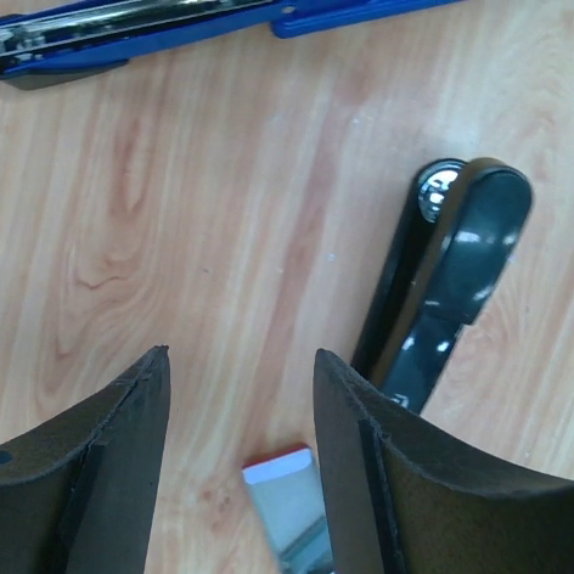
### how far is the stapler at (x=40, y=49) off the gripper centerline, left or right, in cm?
9.1 centimeters to the left, roughly.

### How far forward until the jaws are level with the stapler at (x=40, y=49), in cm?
15.3 centimeters forward.

